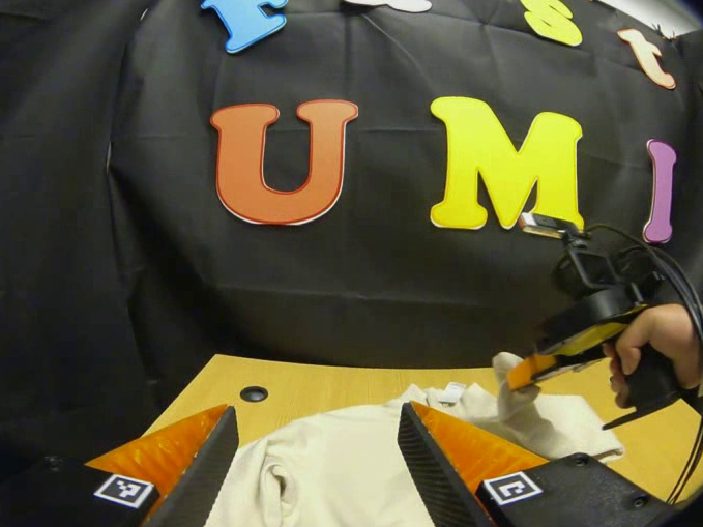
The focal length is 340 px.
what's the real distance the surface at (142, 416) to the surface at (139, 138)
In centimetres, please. 81
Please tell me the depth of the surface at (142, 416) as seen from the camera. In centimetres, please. 68
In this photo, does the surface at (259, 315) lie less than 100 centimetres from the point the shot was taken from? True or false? true
